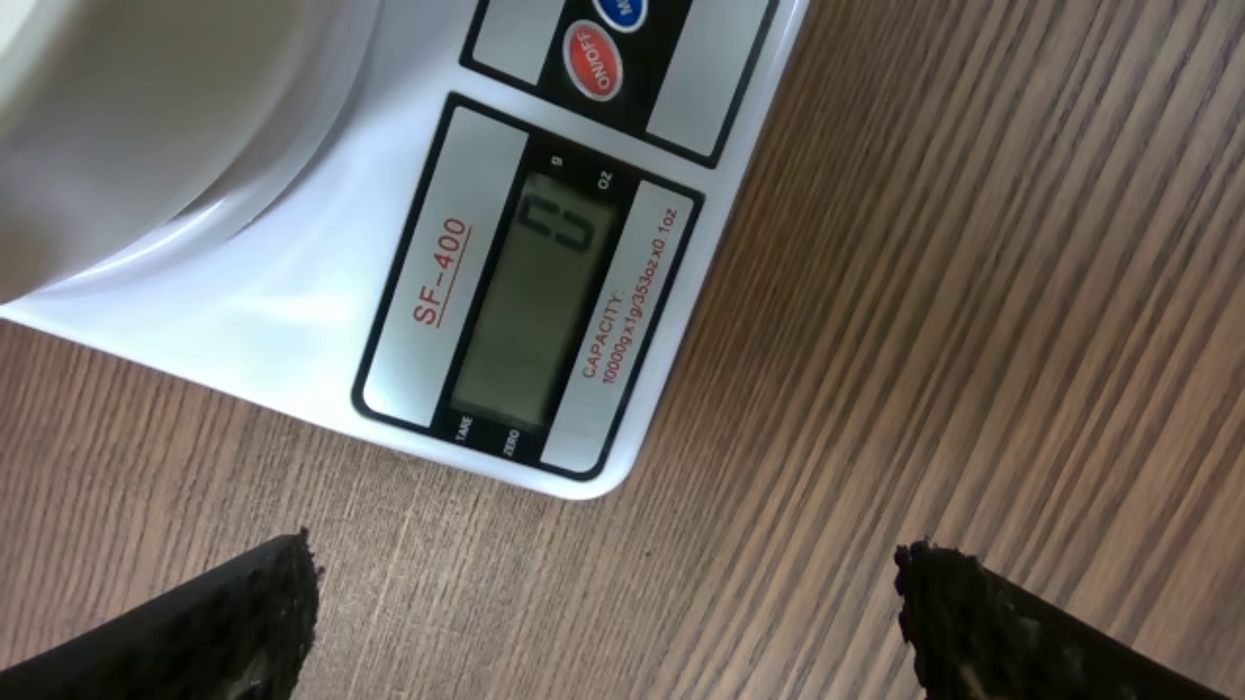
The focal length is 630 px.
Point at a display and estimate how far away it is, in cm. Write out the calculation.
Pixel: (530, 321)
Endpoints: (497, 419), (576, 191)
Apparent span = sqrt((576 - 497)^2 + (419 - 191)^2) = 241 px
Physical span: about 5.1 cm
Depth = focal length * physical span / apparent span = 630 * 5.1 / 241 = 13.3 cm
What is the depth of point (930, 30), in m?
0.146
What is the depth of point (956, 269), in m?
0.154
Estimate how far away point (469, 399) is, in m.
0.134
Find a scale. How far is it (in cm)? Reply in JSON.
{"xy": [442, 308], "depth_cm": 13.0}
